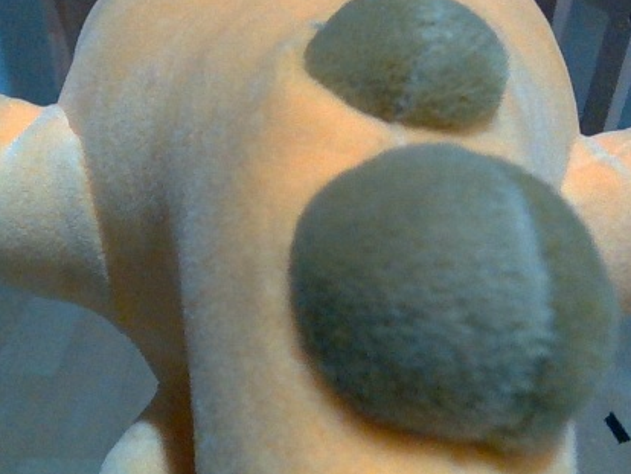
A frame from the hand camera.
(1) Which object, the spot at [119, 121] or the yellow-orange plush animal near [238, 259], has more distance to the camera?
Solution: spot at [119, 121]
